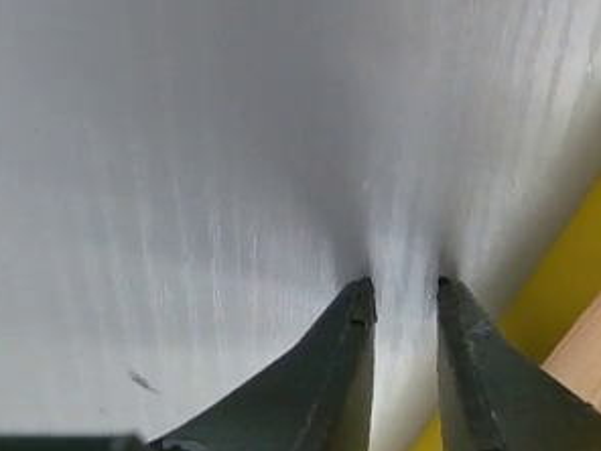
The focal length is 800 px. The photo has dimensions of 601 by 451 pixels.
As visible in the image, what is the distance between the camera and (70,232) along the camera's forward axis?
0.147 m

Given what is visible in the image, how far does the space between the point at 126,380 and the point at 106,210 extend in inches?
1.81

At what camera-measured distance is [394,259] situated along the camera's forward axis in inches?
5.72

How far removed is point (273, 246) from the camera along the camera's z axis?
0.477 feet

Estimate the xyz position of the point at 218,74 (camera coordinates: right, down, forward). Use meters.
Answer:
(-0.012, -0.023, 0.123)

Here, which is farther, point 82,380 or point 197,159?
point 82,380

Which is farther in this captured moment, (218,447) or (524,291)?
(524,291)

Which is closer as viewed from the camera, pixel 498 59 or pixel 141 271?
pixel 498 59

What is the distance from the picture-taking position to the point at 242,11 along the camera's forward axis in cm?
11.6

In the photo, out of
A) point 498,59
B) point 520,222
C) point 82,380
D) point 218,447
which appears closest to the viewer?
point 218,447

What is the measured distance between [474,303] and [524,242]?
21 millimetres

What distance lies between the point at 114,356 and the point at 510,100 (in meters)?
0.095

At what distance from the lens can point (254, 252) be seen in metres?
0.146

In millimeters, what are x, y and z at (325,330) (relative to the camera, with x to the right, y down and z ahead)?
(4, 15, 117)

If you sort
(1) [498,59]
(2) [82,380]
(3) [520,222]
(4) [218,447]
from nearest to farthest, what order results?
(4) [218,447] → (1) [498,59] → (3) [520,222] → (2) [82,380]

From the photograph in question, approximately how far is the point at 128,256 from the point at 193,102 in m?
0.036

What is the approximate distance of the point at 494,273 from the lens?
147mm

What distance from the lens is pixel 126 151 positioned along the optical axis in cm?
13.4

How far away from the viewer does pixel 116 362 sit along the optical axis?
0.553 feet

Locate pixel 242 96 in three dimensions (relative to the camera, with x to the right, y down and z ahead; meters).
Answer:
(-0.009, -0.020, 0.126)

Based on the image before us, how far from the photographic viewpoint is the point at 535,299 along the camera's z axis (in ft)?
0.491

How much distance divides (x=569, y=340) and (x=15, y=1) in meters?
0.109
